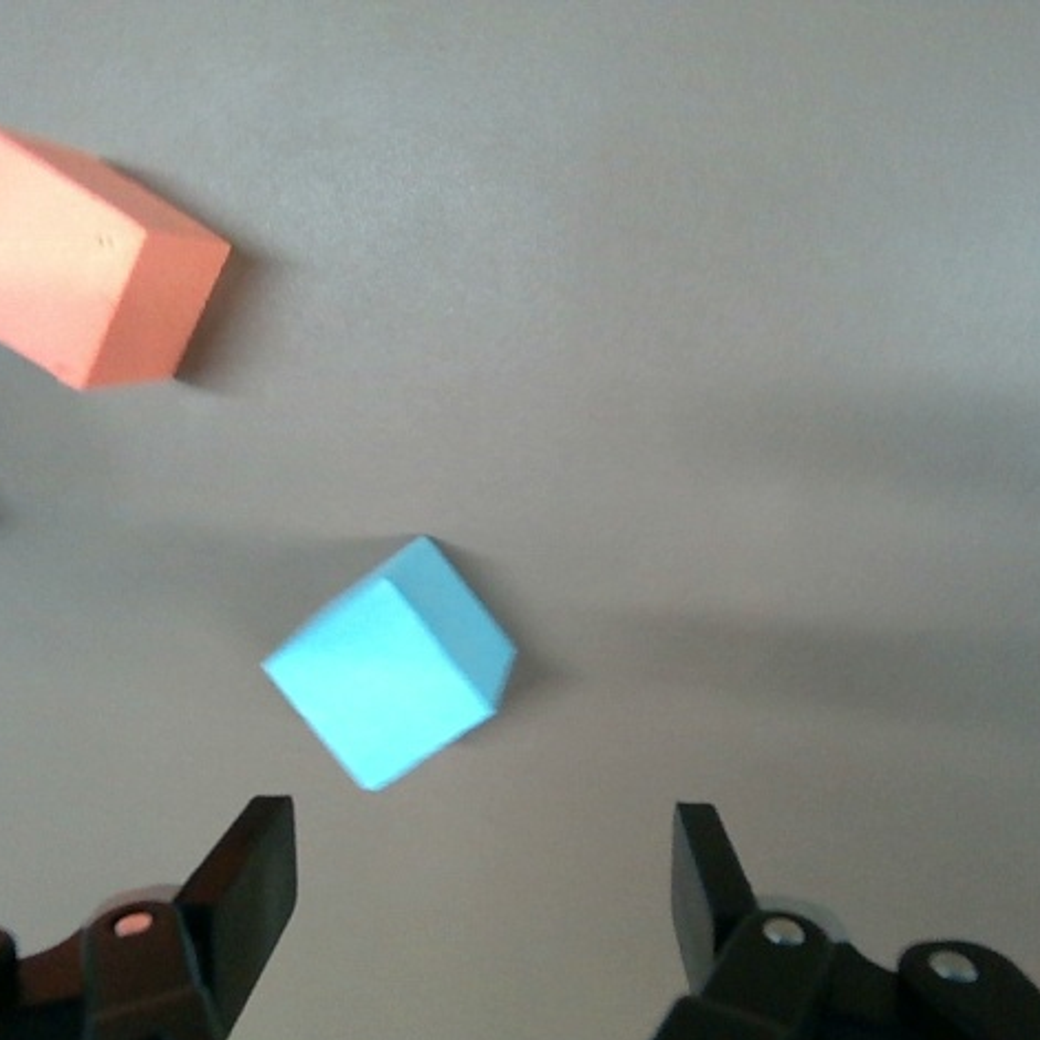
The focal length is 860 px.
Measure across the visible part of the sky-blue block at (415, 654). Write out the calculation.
Actual size ~ 8.1 cm
Edges: (316, 732), (481, 603)
Size in pixels = sqrt((481 - 316)**2 + (732 - 603)**2) = 209 px
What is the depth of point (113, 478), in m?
0.36
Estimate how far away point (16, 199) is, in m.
0.27
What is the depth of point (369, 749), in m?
0.31
